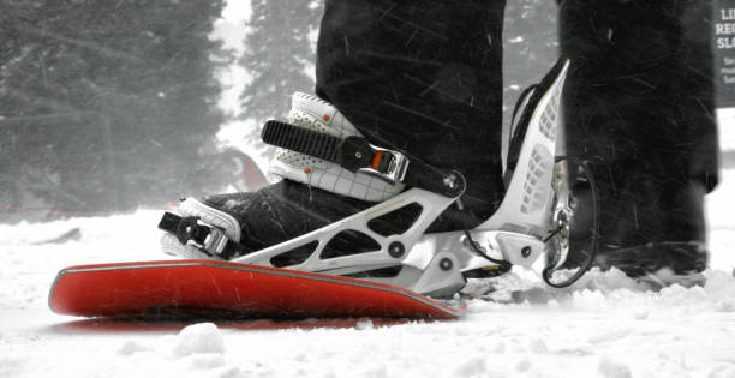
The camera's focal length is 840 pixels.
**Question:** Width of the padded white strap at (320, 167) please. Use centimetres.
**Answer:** 8.4cm

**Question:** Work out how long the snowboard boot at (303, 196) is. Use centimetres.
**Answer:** 32.8cm

